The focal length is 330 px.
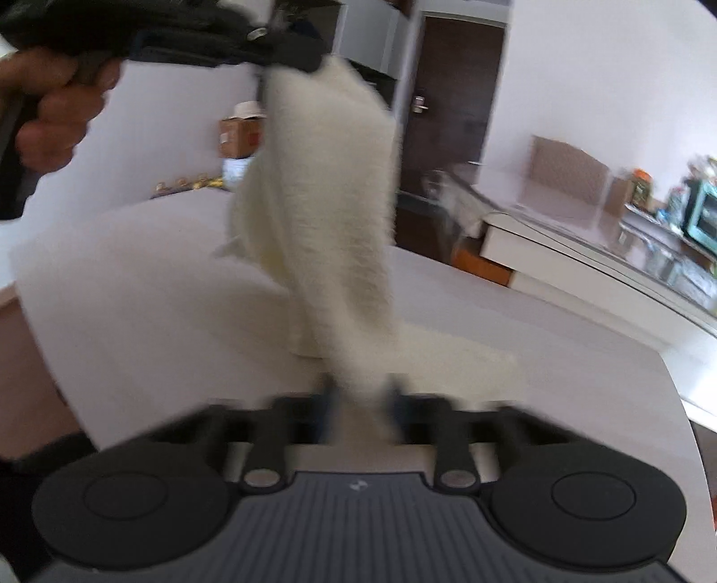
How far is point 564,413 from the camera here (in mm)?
211

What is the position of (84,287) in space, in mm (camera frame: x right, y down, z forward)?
(-266, -16, 242)

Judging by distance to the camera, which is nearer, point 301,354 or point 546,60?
point 301,354

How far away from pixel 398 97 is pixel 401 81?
0.178m

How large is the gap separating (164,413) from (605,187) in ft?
5.895

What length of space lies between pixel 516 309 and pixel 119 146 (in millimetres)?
1944

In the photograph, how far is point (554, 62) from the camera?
118.2cm

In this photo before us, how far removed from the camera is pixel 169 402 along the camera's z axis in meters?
0.168

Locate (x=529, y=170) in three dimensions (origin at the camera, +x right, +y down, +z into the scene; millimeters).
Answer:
(814, -637, 1358)

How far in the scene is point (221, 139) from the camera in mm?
1797

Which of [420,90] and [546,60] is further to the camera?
[420,90]

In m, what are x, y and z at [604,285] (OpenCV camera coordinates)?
(0.290, -0.022, 0.319)

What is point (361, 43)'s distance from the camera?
2.092 meters

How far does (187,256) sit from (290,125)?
9.67 inches

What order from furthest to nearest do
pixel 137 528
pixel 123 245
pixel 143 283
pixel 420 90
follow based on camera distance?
pixel 420 90 > pixel 123 245 > pixel 143 283 > pixel 137 528

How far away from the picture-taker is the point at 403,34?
2.454 m

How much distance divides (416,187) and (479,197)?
3.200 metres

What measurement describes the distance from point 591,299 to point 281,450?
0.405 meters

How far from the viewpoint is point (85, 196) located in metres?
1.244

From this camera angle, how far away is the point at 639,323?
31.1cm

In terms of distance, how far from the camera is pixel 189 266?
1.008ft

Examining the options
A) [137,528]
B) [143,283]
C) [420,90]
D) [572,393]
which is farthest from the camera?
[420,90]

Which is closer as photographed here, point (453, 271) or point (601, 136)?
point (453, 271)
